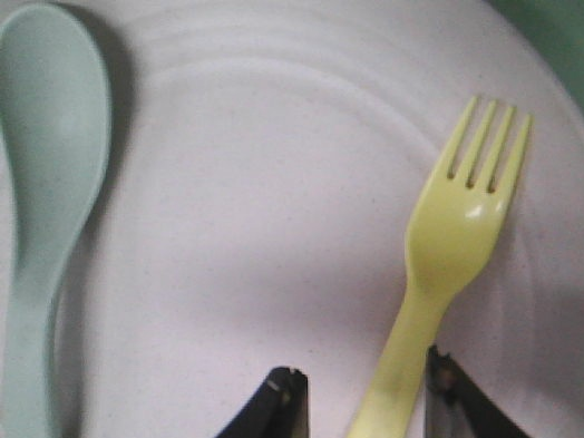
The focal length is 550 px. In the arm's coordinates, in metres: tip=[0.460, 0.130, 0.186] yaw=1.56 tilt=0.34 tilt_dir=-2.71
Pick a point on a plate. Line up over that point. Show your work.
Plate: pixel (283, 127)
Spot straight below the gripper: (390, 349)
Error right in the picture ≈ -0.033 m
Error up in the picture ≈ 0.069 m
Picture right, in the arm's axes = (cos(yaw), sin(yaw)) = (cos(1.56), sin(1.56)) = (0.011, 1.000)
Picture up, in the arm's axes = (-sin(yaw), cos(yaw)) = (-1.000, 0.011)
Move = error right · picture right + error up · picture up = -0.033 · (0.011, 1.000) + 0.069 · (-1.000, 0.011) = (-0.069, -0.032) m
Goal = tip + move = (0.460, 0.130) + (-0.069, -0.032) = (0.391, 0.098) m
Length of the move = √((-0.069)² + (-0.032)²) = 0.076 m
Lined up to begin with (within 0.02 m)? 0.076 ≥ 0.02, so no
